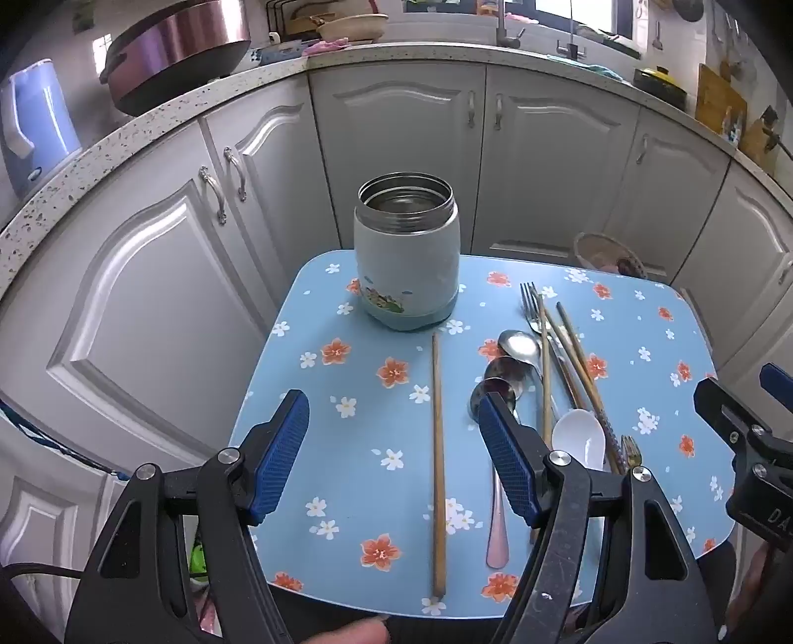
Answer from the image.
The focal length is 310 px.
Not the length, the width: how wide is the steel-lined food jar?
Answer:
about 9.1 cm
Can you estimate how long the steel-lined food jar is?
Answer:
about 15.5 cm
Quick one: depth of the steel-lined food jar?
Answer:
about 22.4 cm
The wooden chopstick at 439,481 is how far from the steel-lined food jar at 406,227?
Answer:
about 20.0 cm
